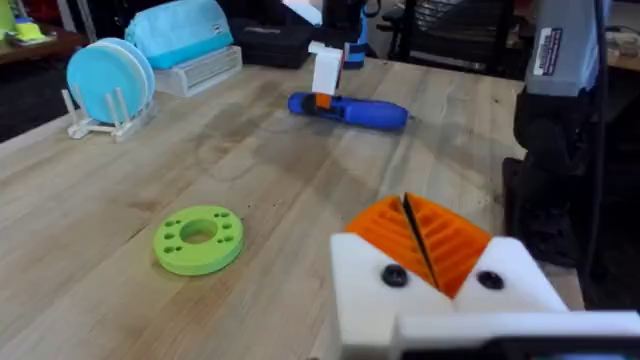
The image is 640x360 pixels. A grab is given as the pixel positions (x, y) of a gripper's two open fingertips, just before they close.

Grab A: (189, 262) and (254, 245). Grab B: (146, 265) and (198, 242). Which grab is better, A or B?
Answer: B

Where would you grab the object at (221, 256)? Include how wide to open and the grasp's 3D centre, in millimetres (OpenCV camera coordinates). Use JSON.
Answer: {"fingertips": [[199, 241], [248, 267]], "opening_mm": 67, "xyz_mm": [-98, 73, 378]}

